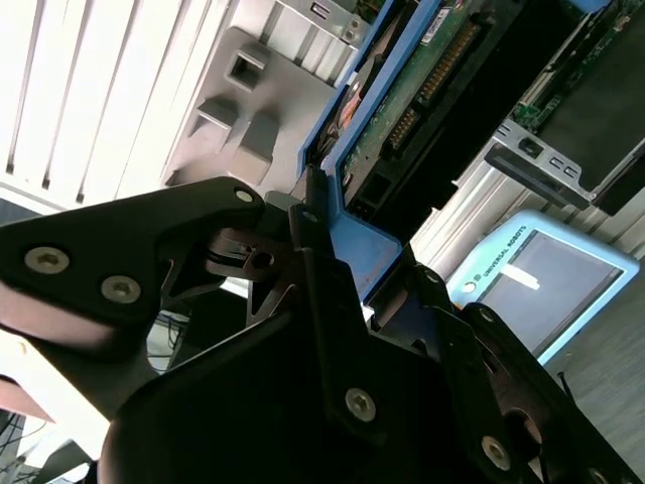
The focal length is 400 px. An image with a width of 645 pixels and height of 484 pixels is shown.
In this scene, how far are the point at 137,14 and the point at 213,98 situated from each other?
0.102 metres

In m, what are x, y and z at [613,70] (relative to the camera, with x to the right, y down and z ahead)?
(0.277, -0.161, 0.374)

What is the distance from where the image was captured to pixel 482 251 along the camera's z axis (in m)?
0.491

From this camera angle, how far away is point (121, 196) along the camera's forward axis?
1.588ft

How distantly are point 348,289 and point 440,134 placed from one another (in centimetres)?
5.9

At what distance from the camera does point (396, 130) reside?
0.123 metres

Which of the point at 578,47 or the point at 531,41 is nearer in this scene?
the point at 531,41

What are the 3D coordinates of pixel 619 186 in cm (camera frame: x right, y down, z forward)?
(23.2, -4.2, 30.7)

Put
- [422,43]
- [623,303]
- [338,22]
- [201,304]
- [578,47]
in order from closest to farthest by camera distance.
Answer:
1. [422,43]
2. [338,22]
3. [578,47]
4. [201,304]
5. [623,303]

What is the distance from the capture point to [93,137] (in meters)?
0.446

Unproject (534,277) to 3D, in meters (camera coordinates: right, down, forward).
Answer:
(0.281, 0.050, 0.522)

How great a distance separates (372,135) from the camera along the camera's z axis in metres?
0.139

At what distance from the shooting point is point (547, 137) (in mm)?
419

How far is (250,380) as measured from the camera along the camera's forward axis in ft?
0.222

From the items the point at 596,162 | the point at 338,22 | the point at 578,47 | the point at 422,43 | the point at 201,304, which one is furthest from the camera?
the point at 201,304

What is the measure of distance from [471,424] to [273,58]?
403 millimetres

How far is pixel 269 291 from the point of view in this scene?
11.1cm

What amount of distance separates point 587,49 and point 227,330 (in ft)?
4.058

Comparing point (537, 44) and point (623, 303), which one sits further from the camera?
point (623, 303)

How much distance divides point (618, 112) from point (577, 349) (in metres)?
1.851

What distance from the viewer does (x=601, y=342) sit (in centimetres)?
179.4

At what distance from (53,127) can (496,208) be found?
1.740ft

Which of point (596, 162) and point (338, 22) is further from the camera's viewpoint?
point (596, 162)
